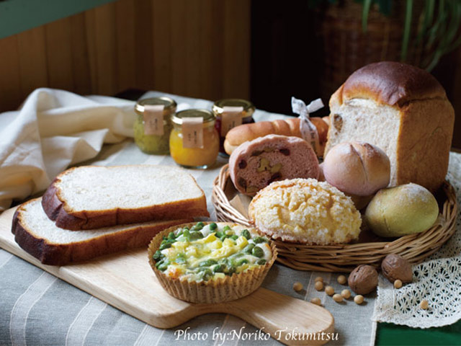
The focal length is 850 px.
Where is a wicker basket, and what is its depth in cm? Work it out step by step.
Position in the image: (346, 251)
Edges: (216, 216), (441, 244)
Size in pixels = sqrt((441 - 216)**2 + (244 - 216)**2) = 227 px
Actual size ~ 20.4 cm
Distance = focal length * actual size / size in pixels = 850 * 20.4 / 227 = 76.4 cm
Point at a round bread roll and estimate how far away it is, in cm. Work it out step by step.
Position in the image: (305, 212)
Edges: (250, 203), (361, 220)
Size in pixels = sqrt((361 - 250)**2 + (220 - 203)**2) = 112 px
Actual size ~ 10.0 cm
Distance = focal length * actual size / size in pixels = 850 * 10.0 / 112 = 75.9 cm
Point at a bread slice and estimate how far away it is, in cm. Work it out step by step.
Position in the image: (78, 241)
Edges: (11, 231), (190, 221)
Size in pixels = sqrt((190 - 11)**2 + (231 - 221)**2) = 179 px
Actual size ~ 16.5 cm
Distance = focal length * actual size / size in pixels = 850 * 16.5 / 179 = 78.4 cm
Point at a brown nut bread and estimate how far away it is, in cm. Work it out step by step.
Position in the image: (397, 120)
Edges: (348, 78), (447, 162)
Size in pixels = sqrt((447 - 348)**2 + (162 - 78)**2) = 130 px
Actual size ~ 13.3 cm
Distance = focal length * actual size / size in pixels = 850 * 13.3 / 130 = 87.0 cm
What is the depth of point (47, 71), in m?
1.15
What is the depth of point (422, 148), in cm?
86.7
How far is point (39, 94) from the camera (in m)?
1.04
